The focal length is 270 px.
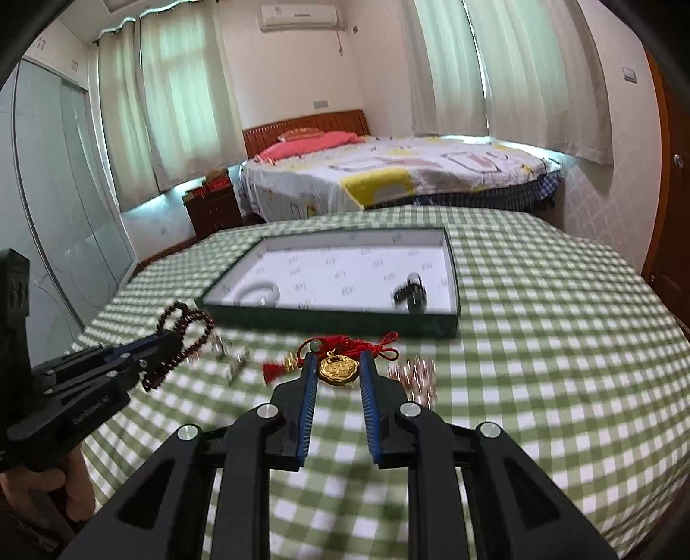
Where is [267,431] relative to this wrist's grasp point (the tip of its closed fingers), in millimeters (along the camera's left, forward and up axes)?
(21, -61, -3)

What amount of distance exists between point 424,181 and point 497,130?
1.222m

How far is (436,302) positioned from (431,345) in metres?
0.066

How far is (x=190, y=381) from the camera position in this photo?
0.835 ft

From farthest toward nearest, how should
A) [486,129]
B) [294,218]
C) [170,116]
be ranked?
[170,116]
[486,129]
[294,218]

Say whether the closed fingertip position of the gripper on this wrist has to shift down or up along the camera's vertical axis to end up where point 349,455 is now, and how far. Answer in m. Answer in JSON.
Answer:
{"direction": "down", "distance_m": 0.082}

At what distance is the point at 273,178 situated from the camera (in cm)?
119.9

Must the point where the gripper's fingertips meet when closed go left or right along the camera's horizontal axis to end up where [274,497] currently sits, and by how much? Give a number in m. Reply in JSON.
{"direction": "left", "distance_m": 0.046}

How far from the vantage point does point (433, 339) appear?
250 mm

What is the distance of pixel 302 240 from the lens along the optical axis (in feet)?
1.522

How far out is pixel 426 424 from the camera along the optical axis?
0.215ft

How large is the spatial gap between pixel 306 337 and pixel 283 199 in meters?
0.975

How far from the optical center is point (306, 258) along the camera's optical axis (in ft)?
1.444

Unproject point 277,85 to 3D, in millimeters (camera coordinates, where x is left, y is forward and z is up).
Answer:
(603, 2016, 2148)

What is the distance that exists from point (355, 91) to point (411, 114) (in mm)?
1000

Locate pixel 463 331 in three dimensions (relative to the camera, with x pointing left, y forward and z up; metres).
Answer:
(-0.131, 0.249, -0.036)

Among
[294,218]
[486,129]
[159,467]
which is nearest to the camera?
[159,467]

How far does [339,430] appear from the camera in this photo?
190mm

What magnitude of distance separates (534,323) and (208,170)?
8.564 feet

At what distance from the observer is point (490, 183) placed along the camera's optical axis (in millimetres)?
825

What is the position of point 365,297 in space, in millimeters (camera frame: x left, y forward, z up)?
(-36, 325, -1)

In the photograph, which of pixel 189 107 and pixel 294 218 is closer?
pixel 294 218

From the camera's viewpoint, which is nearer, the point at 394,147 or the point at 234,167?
the point at 394,147

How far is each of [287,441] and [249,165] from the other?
2371 millimetres

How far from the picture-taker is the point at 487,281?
307 millimetres

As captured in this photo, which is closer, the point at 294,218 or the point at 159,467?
the point at 159,467

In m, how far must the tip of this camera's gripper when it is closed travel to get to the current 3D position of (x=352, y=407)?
0.096
